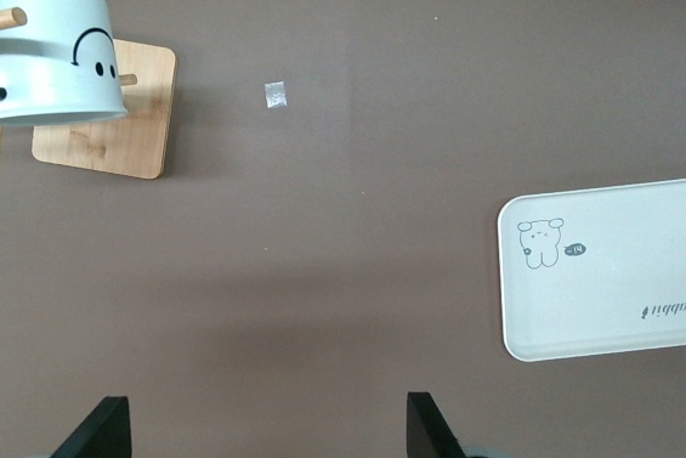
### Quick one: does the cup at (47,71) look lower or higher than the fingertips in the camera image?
Higher.

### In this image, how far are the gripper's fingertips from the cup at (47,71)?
0.259 m.

